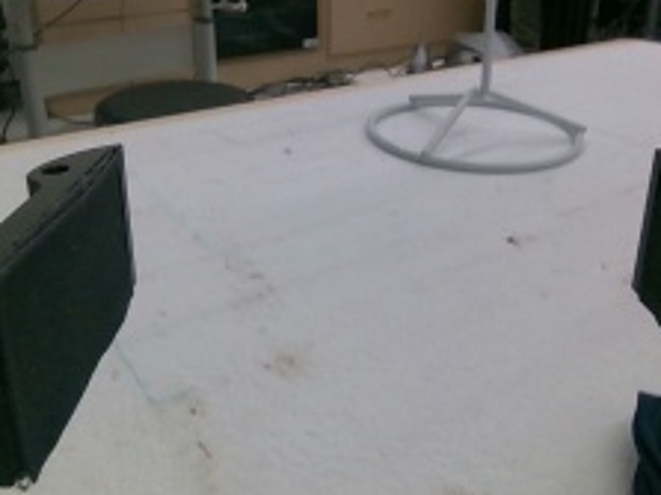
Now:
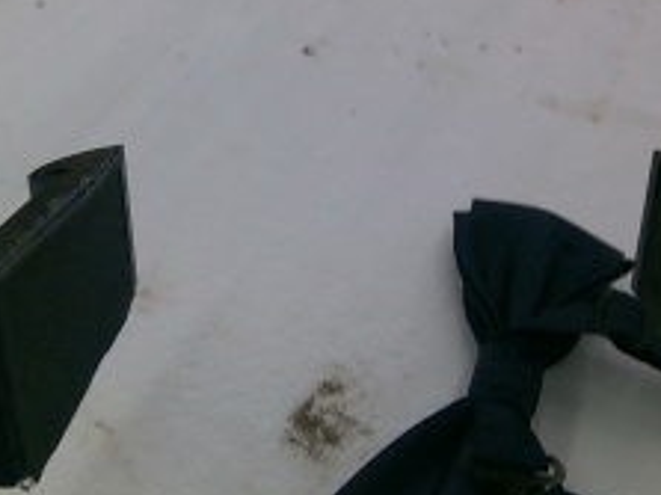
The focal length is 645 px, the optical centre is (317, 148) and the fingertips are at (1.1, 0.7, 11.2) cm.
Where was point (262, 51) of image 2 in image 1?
[467, 229]
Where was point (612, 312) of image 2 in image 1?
out of view
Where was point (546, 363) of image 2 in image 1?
out of view
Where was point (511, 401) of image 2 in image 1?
out of view
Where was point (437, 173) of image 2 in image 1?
[621, 366]
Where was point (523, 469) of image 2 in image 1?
out of view
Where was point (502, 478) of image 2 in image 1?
out of view
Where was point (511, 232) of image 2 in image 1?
out of view
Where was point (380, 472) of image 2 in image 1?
out of view
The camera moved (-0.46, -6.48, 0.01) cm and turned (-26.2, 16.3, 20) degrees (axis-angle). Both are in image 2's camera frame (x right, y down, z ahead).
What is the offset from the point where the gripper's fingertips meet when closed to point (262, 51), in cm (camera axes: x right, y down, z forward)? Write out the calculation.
Same point in image 1: (467, 229)
Lens distortion: small
With the camera's turn undone = (467, 229) rotated by (26.2, -16.3, -20) degrees = (250, -95)
Parallax in y = -95 - 51 = -146 px
Pixels from centre = -95 - 148 = -243 px
Depth = (focal length * move down - pixels from centre * move ahead) / parallax = (645 * (-6.48) - (-243) * 0.01) / (-146) = (-4179.6 - (-2.43)) / (-146) = -4177.17 / (-146) = 28.6 cm
Right of the camera = (x - centre x) * depth / focal length = (262 - 317) * 28.6 / 645 = -2.4 cm
Down from the camera = (y - centre y) * depth / focal length = (51 - 148) * 28.6 / 645 = -4.3 cm
Offset = (right, down, depth) - fingertips = (-2.4, -4.3, 28.6) - (1.1, 0.7, 11.2) = (-3.5, -5.0, 17.4) cm
If I closed now, would that point be between the fingertips? no
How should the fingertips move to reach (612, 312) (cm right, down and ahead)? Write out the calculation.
Same point in image 1: out of view, so can't triangulate
Depth by eye ≈ 16.2 cm
Right of the camera = (x - centre x) * depth / focal length = (612 - 317) * 16.2 / 645 = 7.4 cm
Down from the camera = (y - centre y) * depth / focal length = (312 - 148) * 16.2 / 645 = 4.1 cm
Offset = (right, down, depth) - fingertips = (7.4, 4.1, 16.2) - (1.1, 0.7, 11.2) = (6.3, 3.4, 5.0) cm
If I closed now, would that point be between the fingertips? no
